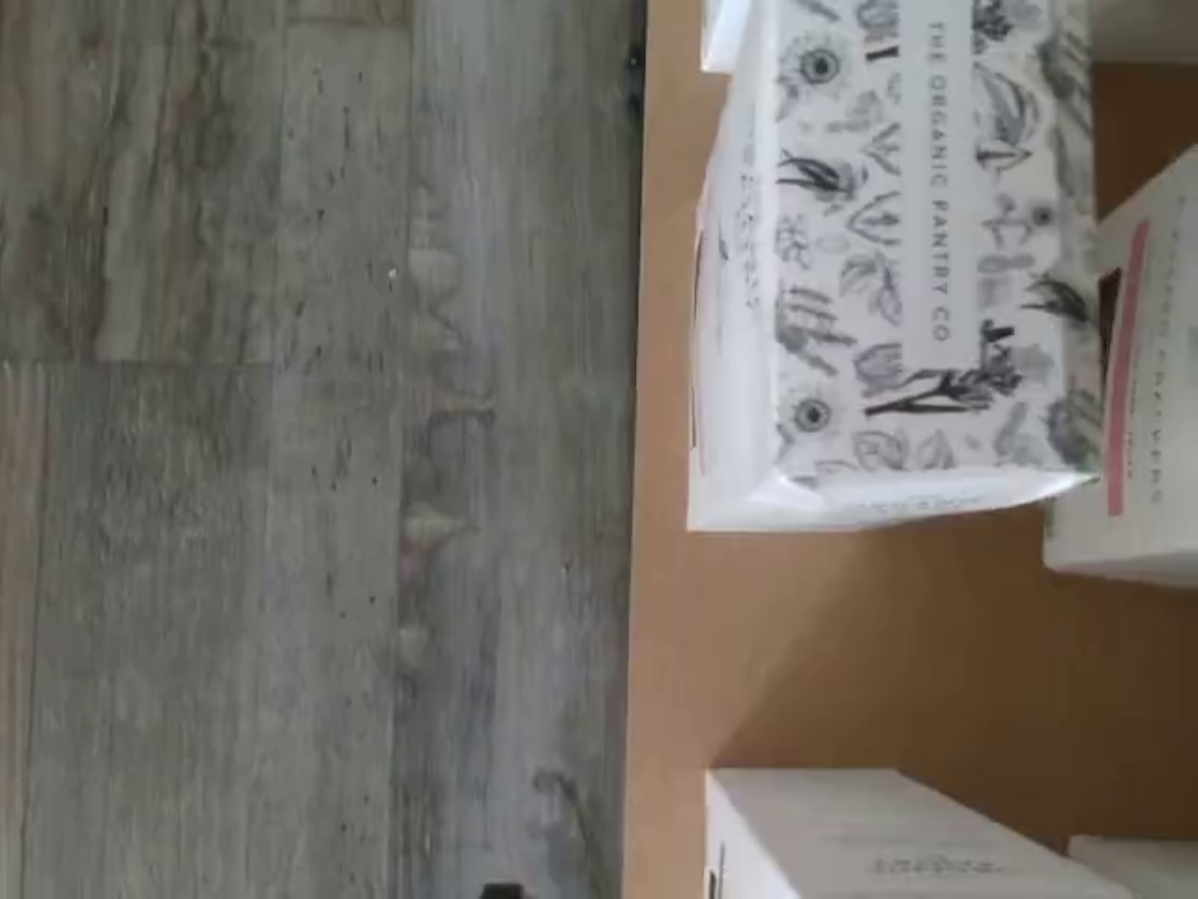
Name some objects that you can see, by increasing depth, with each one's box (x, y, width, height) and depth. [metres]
- white floral patterned box: [689, 0, 414, 530]; 0.219 m
- white cardboard box: [704, 770, 427, 129]; 0.266 m
- white cardboard box: [1045, 150, 153, 434]; 0.327 m

